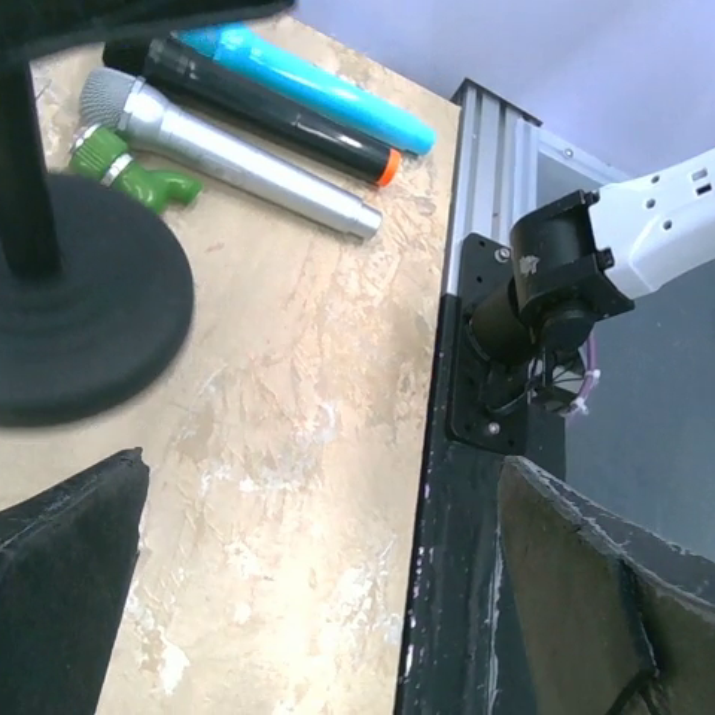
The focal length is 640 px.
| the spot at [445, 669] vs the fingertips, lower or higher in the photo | Lower |
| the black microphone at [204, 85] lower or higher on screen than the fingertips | Higher |
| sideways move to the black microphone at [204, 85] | Left: 106 millimetres |
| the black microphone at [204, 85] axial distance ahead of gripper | 399 millimetres |
